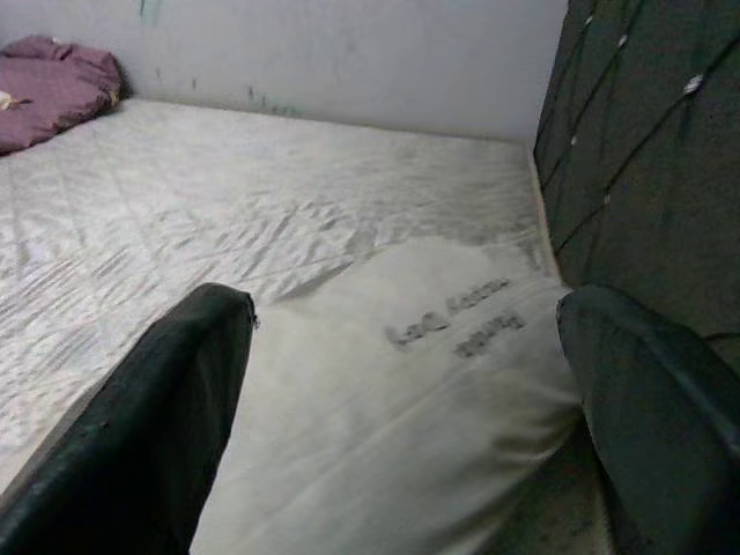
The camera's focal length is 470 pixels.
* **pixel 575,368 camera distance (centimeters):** 10
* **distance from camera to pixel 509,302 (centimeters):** 45
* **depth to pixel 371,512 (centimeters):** 30
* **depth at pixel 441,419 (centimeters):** 35
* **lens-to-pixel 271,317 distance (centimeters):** 44
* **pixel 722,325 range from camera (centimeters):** 32
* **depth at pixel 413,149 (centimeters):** 116
